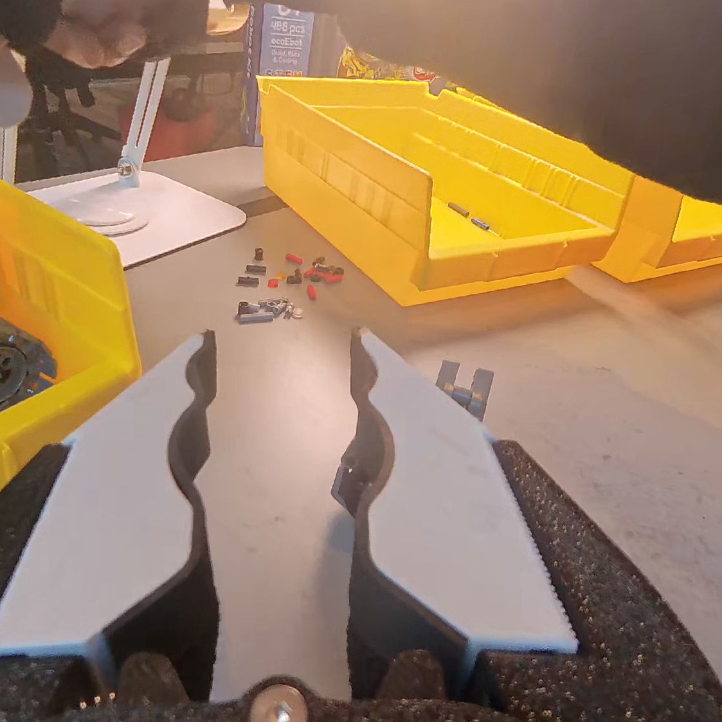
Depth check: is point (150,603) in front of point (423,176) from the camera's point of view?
Yes
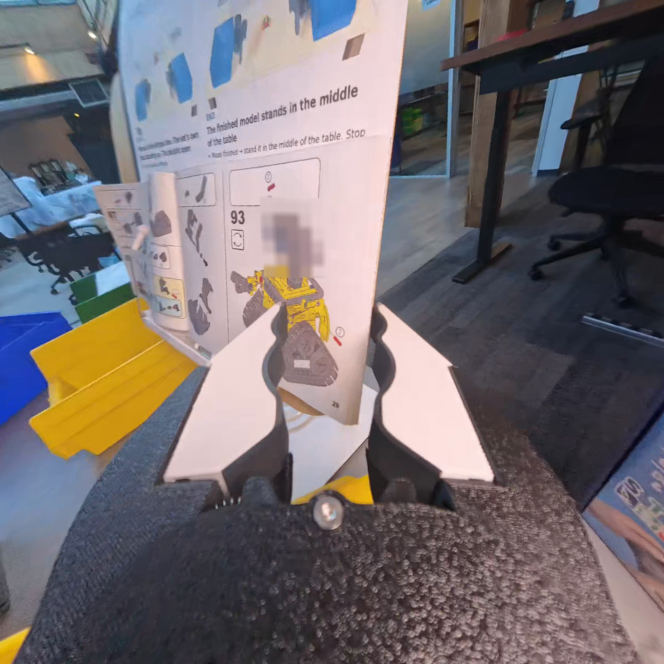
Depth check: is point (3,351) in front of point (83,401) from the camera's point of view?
No
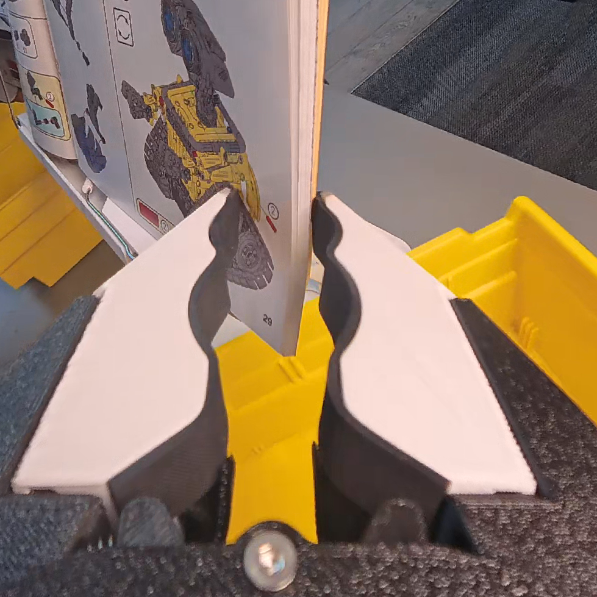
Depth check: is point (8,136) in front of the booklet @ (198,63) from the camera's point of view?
No
